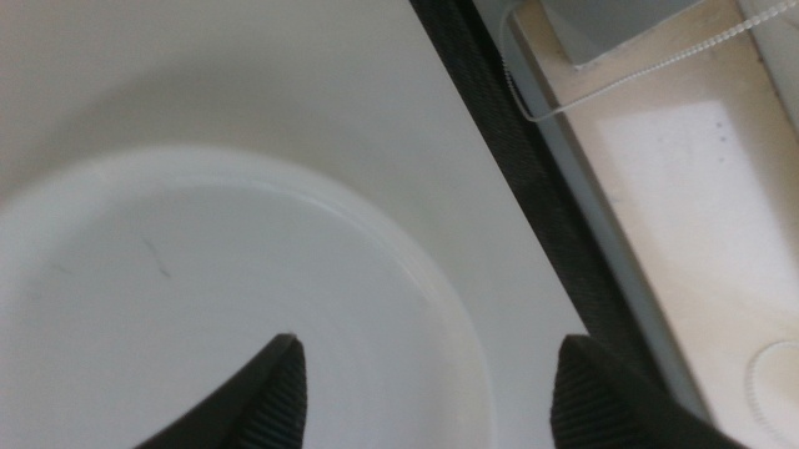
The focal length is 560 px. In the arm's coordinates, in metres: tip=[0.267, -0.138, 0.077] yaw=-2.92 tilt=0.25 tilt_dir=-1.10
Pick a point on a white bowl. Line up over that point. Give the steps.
White bowl: at (187, 299)
Going straight down, the gripper lands at: (433, 285)
Offset right in the image ≈ -0.084 m
Offset up in the image ≈ -0.004 m
Image right, in the arm's axes = (cos(yaw), sin(yaw)) = (cos(-2.92), sin(-2.92)) = (-0.976, -0.220)
Image up, in the arm's axes = (-sin(yaw), cos(yaw)) = (0.220, -0.976)
Move = offset right × image right + offset up × image up = -0.084 × (-0.976, -0.220) + (-0.004) × (0.220, -0.976) = (0.081, 0.022) m
New position = tip + move = (0.267, -0.138) + (0.081, 0.022) = (0.348, -0.116) m
Length of the move = √(0.081² + 0.022²) = 0.084 m
Lined up to begin with (within 0.02 m)? 0.084 ≥ 0.02, so no
